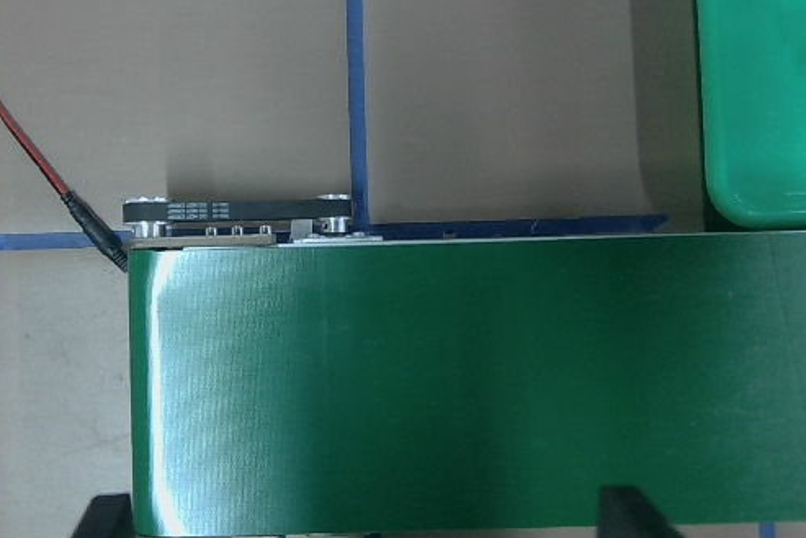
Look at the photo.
Operator: The conveyor belt @ (458,380) within 300 millimetres of the fingers' ends? Answer yes or no.
Robot: Yes.
